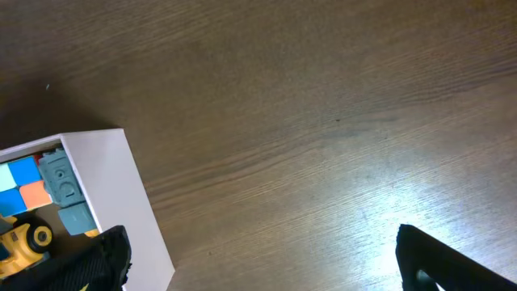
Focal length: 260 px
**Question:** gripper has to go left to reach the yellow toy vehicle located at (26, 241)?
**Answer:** Yes

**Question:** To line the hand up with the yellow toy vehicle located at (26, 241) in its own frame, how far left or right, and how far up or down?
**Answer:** Left: 24.3 cm and down: 13.5 cm

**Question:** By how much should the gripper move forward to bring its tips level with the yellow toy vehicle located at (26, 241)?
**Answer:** 13.3 cm

